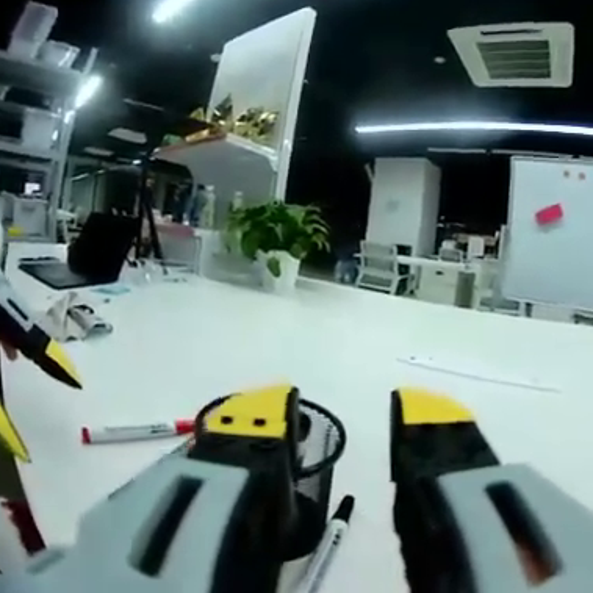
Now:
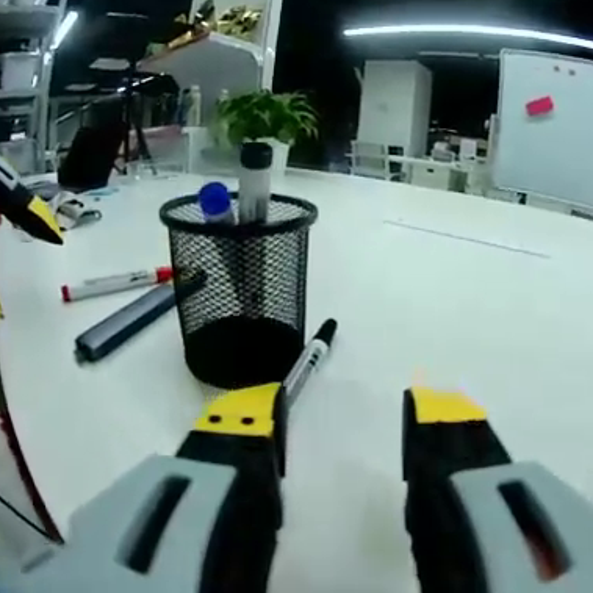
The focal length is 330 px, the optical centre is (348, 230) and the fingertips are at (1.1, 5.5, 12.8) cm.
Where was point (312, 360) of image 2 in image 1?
[335, 541]
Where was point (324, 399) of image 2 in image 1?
[347, 570]
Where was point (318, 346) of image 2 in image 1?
[339, 526]
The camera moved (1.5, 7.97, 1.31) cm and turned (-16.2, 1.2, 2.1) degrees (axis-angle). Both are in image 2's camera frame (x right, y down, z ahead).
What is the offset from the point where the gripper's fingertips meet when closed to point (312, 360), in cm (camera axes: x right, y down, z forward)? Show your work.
Match in image 1: (335, 541)
Lens distortion: too large to triangulate
Depth by eye ≈ 18.1 cm
Right of the camera ≈ -2.1 cm
Down from the camera ≈ 7.6 cm
Offset = (right, down, depth) - fingertips = (-2.1, 7.6, 18.1) - (1.1, 5.5, 12.8) = (-3.2, 2.1, 5.3) cm
Between the fingers? no
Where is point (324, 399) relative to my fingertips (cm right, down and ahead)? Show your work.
Match in image 1: (347, 570)
Lens distortion: too large to triangulate
Depth by eye ≈ 16.5 cm
Right of the camera ≈ -1.3 cm
Down from the camera ≈ 9.4 cm
Offset = (right, down, depth) - fingertips = (-1.3, 9.4, 16.5) - (1.1, 5.5, 12.8) = (-2.4, 3.9, 3.7) cm
Between the fingers? no
